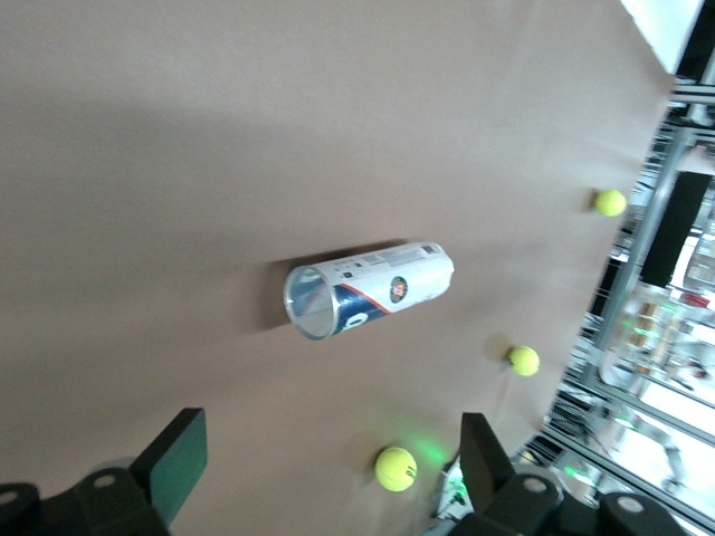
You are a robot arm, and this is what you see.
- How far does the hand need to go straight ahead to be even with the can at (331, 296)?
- 0.238 metres
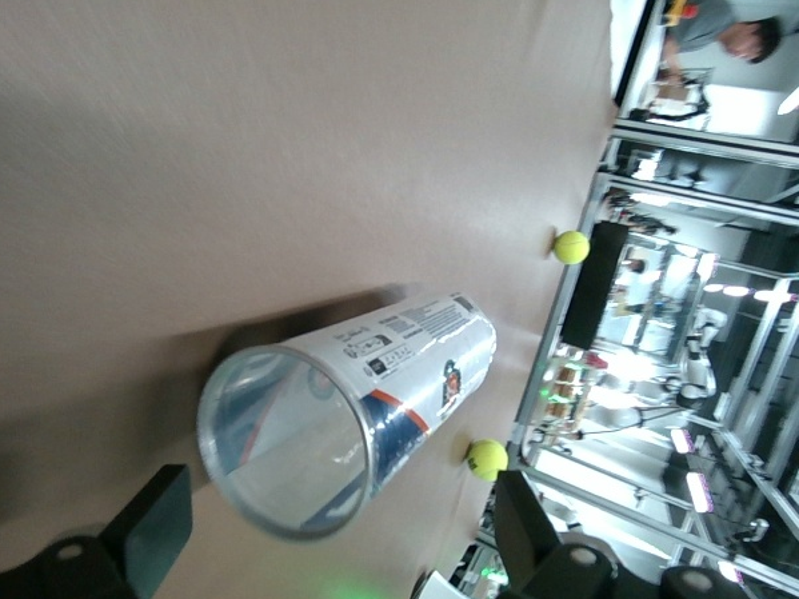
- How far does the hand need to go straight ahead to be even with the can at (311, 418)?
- 0.058 metres
